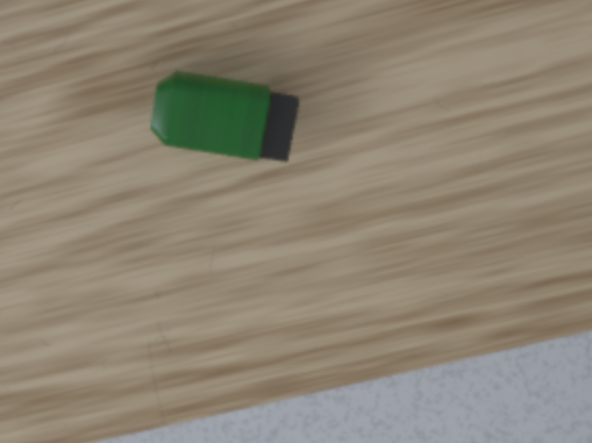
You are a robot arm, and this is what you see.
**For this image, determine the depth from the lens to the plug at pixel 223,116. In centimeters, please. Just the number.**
34.1

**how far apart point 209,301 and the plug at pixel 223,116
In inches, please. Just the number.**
3.1

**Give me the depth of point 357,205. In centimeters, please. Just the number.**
37.5

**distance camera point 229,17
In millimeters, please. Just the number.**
349

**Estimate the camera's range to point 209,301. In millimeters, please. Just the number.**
384

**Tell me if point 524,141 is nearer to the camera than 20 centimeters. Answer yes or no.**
No.

